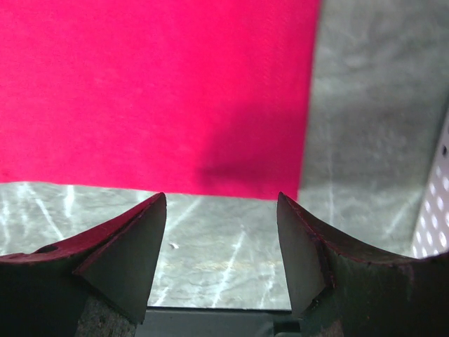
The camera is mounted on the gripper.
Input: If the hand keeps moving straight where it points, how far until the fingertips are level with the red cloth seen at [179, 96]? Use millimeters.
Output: 45 millimeters
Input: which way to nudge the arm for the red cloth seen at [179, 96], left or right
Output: left
